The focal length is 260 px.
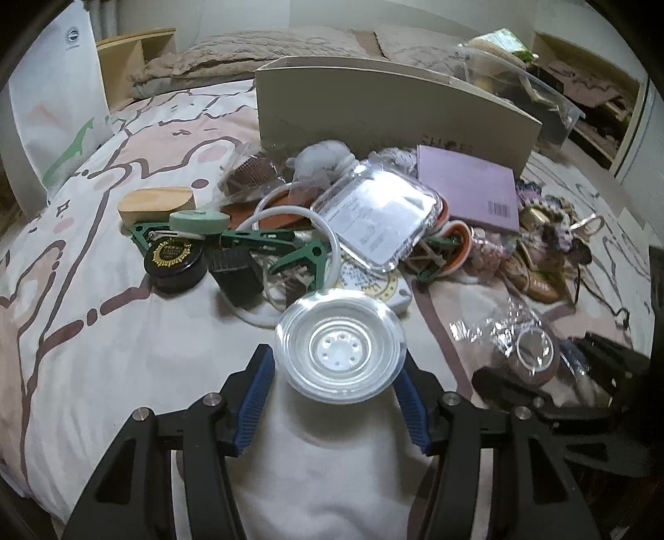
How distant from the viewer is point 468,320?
154mm

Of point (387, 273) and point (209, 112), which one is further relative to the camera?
point (209, 112)

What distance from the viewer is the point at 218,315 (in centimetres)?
14.8

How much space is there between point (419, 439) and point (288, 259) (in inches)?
4.45

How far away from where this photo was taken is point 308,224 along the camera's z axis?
7.60 inches

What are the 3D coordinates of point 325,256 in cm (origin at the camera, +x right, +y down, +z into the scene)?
(-0.3, -1.8, 15.9)

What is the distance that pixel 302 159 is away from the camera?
0.177 m

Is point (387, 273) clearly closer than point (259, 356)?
No

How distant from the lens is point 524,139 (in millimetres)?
189

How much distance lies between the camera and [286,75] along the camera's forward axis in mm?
155

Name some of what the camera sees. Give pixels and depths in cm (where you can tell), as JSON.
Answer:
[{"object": "clear round lid", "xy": [340, 347]}, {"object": "clear plastic case", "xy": [375, 214]}, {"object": "black round tin", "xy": [174, 263], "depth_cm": 14.9}]

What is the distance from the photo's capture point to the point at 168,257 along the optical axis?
152 millimetres

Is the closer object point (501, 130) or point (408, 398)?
point (408, 398)

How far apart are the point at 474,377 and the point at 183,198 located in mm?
256

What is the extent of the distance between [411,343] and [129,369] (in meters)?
0.175

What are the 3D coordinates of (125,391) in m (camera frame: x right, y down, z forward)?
(-0.120, 0.063, 0.105)

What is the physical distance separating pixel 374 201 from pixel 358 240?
0.115 ft

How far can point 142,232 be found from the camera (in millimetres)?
171
